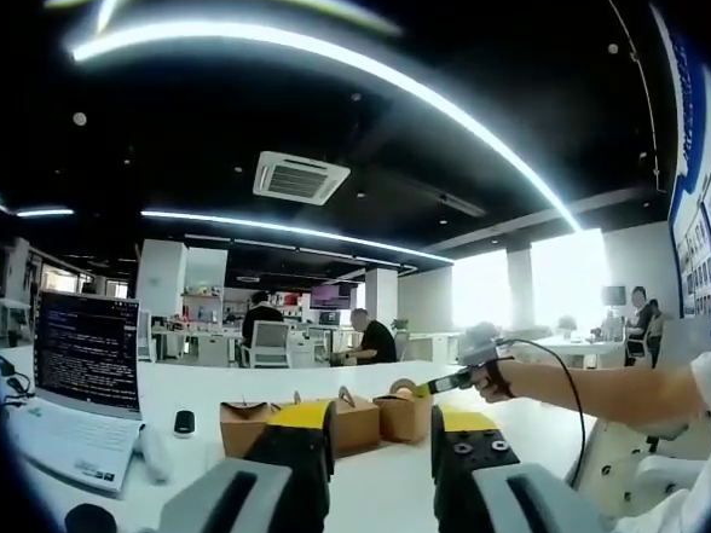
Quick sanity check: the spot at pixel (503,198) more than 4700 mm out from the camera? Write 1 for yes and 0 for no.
0
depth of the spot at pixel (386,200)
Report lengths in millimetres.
3701 mm
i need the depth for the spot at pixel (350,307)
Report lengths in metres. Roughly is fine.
3.62 m
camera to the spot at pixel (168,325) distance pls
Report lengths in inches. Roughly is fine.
114 in
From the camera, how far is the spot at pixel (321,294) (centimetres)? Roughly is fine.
367 cm
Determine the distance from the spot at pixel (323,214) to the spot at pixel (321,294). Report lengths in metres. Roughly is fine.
1.35 m
